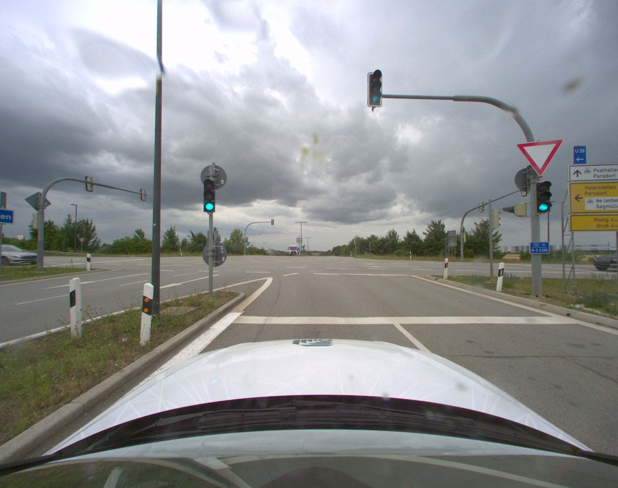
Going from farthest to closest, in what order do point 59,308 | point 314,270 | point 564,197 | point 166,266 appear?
point 166,266, point 314,270, point 564,197, point 59,308

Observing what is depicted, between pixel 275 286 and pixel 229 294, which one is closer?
pixel 229 294

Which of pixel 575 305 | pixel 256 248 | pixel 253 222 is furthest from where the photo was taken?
pixel 256 248

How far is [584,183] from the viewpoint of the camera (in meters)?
8.47

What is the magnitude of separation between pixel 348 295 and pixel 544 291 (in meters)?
7.03

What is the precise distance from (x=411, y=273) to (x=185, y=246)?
140ft

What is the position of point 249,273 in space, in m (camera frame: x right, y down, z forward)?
(-3.35, 1.64, 13.77)

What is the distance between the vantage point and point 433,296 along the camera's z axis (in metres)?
7.55

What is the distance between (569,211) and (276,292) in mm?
10371

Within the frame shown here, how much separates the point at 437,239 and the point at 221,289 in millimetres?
41655

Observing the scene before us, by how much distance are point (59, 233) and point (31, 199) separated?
35.7 m

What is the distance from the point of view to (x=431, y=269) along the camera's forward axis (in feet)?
56.0

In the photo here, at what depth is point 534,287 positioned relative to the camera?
964 centimetres

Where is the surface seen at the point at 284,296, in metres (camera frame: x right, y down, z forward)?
(-0.78, 1.62, 7.58)

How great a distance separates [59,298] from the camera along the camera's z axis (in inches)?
292

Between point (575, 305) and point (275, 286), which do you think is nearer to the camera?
point (575, 305)

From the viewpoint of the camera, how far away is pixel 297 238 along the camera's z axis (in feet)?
144

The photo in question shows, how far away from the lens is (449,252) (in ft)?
124

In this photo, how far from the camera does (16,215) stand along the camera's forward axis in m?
13.1

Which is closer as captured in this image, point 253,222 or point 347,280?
point 347,280

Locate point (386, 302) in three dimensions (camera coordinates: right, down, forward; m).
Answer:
(2.16, 1.61, 6.83)

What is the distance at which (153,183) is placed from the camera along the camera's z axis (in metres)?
4.04

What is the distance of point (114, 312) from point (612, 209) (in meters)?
15.4
